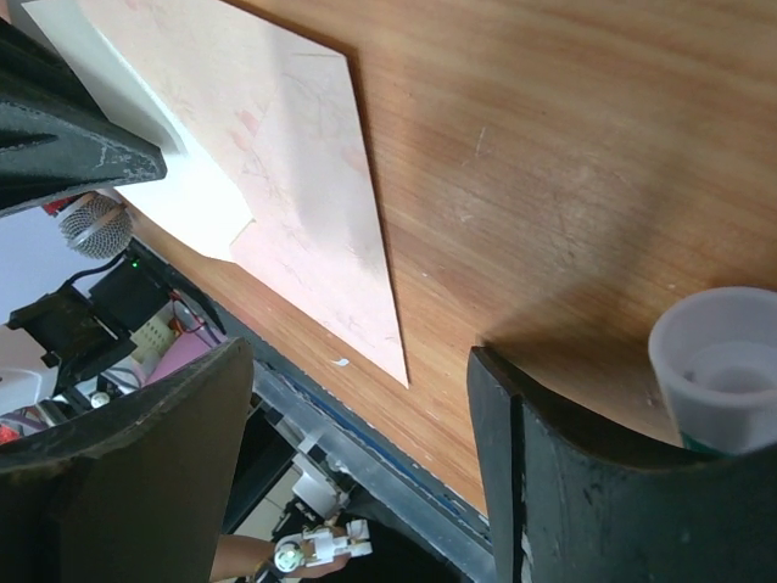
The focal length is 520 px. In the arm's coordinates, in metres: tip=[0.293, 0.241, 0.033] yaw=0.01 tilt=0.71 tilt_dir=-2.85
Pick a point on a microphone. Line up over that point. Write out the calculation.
Microphone: pixel (95, 224)
Going straight down, the gripper lands at: (407, 297)
Error right in the picture ~ -0.275 m
Error up in the picture ~ -0.177 m (measured in the arm's xy plane; from this camera angle, the point appears above the landing spot)
Picture right, in the arm's axes = (cos(yaw), sin(yaw)) = (cos(0.01), sin(0.01)) = (1.000, 0.010)
Picture up, in the arm's axes = (-sin(yaw), cos(yaw)) = (-0.010, 1.000)
Move = error right * picture right + error up * picture up = -0.275 * (1.000, 0.010) + (-0.177) * (-0.010, 1.000) = (-0.273, -0.180) m
Target = tip + move = (0.293, 0.241) + (-0.273, -0.180) = (0.020, 0.061) m
Distance to move = sqrt((-0.273)**2 + (-0.180)**2) = 0.327 m
Lined up before the move (within 0.02 m)? 0.327 >= 0.02, so no
